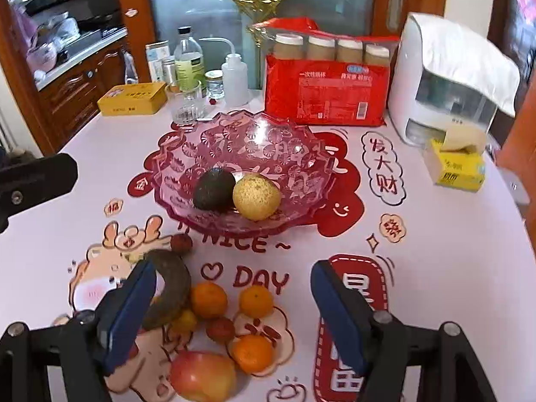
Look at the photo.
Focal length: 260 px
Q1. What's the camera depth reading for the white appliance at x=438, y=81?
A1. Approx. 37.1 centimetres.

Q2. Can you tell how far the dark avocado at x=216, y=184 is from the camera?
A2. Approx. 37.5 centimetres.

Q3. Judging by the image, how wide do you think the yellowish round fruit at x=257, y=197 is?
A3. Approx. 6.0 centimetres.

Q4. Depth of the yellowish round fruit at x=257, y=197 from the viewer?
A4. Approx. 34.3 centimetres.

